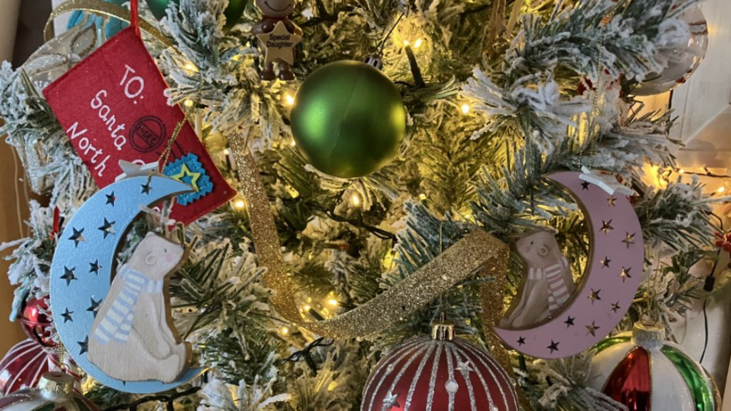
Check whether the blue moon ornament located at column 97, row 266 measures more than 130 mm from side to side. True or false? false
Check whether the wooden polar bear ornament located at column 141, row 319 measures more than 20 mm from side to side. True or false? true
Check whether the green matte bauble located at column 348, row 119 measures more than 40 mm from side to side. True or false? true
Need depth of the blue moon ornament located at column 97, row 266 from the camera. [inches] Looks like 16.3 in.
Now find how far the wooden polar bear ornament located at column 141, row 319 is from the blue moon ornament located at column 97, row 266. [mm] Around 39 mm.
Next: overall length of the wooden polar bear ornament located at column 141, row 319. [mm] 79 mm end to end.
